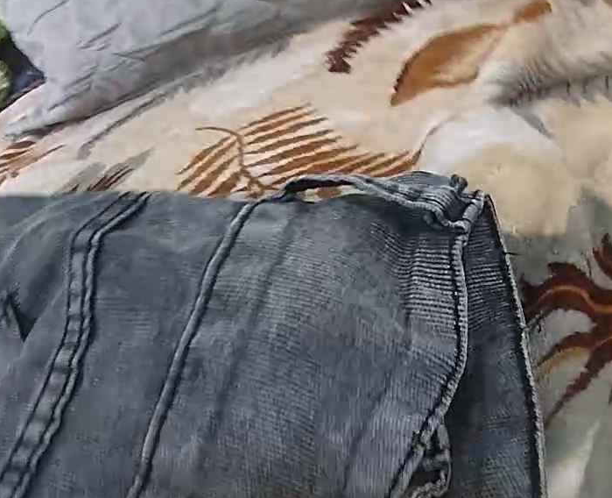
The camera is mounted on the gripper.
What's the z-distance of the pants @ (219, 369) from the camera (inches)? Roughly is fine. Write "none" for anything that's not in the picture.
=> 5 inches
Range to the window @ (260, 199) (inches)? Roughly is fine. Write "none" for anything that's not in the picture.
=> none
